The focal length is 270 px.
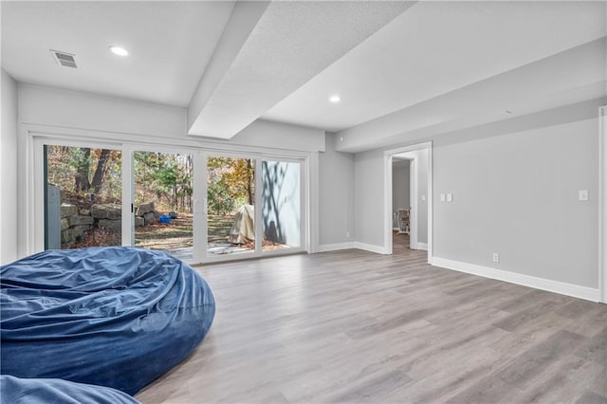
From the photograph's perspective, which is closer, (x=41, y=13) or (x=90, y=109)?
(x=41, y=13)

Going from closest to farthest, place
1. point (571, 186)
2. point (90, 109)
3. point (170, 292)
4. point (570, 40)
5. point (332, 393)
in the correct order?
point (332, 393) → point (170, 292) → point (570, 40) → point (571, 186) → point (90, 109)

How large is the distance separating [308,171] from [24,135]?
452cm

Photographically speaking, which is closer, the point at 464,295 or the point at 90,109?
the point at 464,295

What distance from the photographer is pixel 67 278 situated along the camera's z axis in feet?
7.51

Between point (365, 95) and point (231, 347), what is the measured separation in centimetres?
356

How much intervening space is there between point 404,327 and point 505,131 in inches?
127

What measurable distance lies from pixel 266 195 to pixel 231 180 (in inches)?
31.2

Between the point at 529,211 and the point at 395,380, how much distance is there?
10.7ft

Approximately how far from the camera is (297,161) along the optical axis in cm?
607

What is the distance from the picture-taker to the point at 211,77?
298 cm

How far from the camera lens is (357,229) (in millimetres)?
6691

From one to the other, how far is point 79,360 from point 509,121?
519 cm

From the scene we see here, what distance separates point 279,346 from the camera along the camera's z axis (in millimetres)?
2193

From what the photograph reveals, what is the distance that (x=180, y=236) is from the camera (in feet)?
15.9

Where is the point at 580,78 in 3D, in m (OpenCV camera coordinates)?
(2.79, -1.25, 2.75)

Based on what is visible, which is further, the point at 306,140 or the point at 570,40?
the point at 306,140

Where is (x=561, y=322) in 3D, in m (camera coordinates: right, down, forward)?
(2.43, 1.14, 2.57)

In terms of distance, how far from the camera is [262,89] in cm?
287

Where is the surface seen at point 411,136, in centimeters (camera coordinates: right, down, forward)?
(193, -118, 489)

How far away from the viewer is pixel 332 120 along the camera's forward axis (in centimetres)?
533

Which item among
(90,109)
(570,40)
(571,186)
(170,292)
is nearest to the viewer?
(170,292)

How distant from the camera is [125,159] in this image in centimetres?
430
